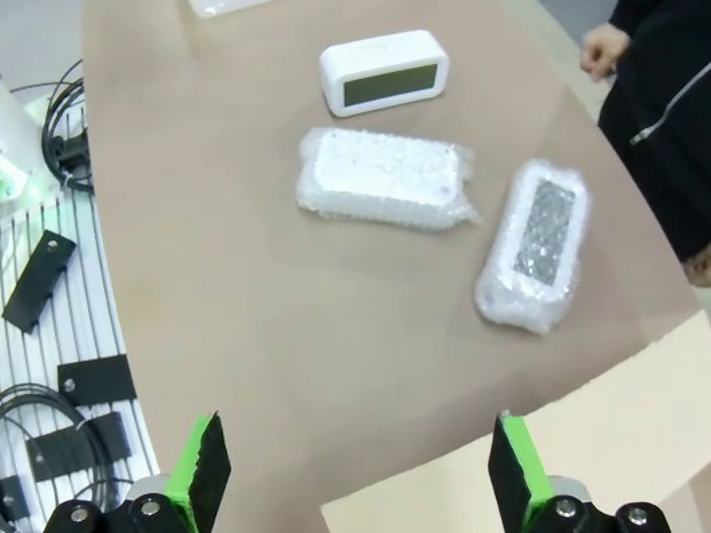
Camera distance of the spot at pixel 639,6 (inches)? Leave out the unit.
22.2
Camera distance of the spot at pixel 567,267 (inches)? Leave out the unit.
16.5
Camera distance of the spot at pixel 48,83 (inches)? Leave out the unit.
65.9
